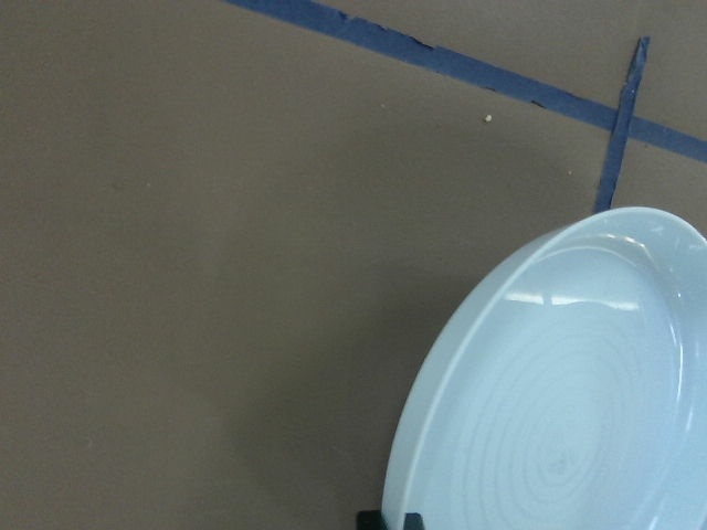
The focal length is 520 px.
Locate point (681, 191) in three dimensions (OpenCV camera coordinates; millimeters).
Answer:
(158, -40, 249)

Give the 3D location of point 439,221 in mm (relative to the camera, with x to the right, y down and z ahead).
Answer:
(35, -21, 209)

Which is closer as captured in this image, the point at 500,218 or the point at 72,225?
the point at 72,225

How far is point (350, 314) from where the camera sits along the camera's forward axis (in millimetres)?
201

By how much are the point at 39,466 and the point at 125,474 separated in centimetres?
2.7

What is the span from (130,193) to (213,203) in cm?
2.6

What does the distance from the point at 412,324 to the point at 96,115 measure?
5.30 inches

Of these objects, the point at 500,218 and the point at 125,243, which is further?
the point at 500,218

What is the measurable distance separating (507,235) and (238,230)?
0.112 m

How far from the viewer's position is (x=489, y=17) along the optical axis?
0.205m

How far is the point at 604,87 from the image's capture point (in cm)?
22.7

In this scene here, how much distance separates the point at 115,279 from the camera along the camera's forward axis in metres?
0.171

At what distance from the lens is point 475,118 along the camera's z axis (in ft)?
0.681

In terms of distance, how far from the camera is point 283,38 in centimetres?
17.9

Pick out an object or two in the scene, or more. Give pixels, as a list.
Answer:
- held plate (563, 399)

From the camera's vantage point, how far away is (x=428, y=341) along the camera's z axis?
214 mm

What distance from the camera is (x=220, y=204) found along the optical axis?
0.179 metres
